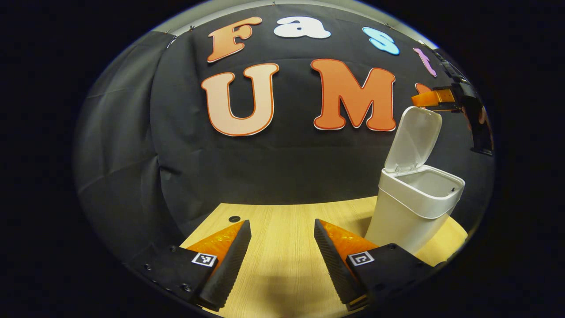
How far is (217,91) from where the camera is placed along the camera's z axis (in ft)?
1.383

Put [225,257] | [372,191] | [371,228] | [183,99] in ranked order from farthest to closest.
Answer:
[372,191], [183,99], [371,228], [225,257]

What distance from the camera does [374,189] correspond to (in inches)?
22.42

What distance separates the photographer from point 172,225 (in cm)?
42.5

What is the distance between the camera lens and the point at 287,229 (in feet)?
1.505

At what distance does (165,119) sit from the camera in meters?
0.397

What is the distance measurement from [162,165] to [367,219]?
2.833ft

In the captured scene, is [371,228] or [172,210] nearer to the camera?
[371,228]

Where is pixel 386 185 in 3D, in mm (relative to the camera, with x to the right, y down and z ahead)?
(238, 61, 253)

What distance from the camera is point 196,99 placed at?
0.439 meters

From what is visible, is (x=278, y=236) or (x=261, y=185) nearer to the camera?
(x=278, y=236)

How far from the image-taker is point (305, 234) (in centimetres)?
42.7

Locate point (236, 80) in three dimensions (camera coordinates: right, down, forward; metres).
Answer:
(-0.160, -0.329, 0.403)

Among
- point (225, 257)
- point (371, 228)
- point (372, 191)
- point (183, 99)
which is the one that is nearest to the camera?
point (225, 257)

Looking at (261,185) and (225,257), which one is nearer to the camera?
(225,257)

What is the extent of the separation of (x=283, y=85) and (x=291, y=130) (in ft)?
0.589

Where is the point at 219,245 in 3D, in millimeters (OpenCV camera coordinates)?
(-48, 72, 83)

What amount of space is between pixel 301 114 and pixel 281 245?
49.6 cm

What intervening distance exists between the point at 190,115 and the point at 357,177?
763mm

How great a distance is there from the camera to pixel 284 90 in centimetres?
41.5

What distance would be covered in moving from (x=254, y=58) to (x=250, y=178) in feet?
1.760

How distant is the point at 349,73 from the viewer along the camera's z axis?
365 mm

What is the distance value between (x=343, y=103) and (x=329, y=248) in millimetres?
488
